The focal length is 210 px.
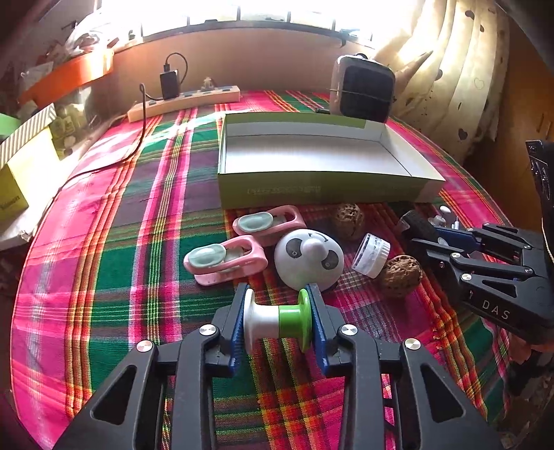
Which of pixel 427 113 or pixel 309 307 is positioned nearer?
pixel 309 307

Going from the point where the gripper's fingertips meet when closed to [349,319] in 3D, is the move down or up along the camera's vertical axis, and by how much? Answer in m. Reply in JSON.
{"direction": "down", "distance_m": 0.018}

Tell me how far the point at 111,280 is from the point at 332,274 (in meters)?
0.159

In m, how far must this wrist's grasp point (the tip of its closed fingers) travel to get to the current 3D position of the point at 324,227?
0.068

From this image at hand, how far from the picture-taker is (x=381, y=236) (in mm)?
167

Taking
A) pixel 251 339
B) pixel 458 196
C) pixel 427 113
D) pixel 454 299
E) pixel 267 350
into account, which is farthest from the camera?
pixel 427 113

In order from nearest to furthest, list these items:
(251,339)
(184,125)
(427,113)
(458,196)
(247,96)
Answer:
(251,339) < (458,196) < (184,125) < (247,96) < (427,113)

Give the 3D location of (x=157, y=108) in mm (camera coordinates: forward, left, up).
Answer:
(340, 252, 267)

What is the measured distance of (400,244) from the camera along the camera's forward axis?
163mm

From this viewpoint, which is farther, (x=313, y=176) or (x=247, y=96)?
(x=247, y=96)

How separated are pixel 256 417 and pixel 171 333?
0.069 metres

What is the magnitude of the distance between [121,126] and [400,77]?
2.397 feet

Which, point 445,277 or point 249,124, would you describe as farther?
point 249,124

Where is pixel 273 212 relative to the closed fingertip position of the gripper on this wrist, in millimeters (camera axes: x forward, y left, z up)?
(16, 2, 50)

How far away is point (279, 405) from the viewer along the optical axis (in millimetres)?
87

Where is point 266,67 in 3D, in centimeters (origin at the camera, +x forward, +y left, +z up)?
(46.3, 3.1, 47.1)

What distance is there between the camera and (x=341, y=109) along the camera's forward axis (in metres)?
0.311

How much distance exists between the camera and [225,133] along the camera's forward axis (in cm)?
23.0

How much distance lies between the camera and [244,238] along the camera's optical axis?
0.423ft

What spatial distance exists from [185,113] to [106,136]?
17.7 centimetres

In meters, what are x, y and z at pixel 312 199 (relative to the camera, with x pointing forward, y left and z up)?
(0.178, -0.030, 0.030)

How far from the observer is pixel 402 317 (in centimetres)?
12.1

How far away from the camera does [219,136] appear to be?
262mm

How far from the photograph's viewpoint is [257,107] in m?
0.359

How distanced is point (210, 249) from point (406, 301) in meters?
0.139

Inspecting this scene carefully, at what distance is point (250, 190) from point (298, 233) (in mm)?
53

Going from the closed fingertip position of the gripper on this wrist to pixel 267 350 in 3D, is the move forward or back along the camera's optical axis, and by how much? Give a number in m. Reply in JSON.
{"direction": "back", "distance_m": 0.024}
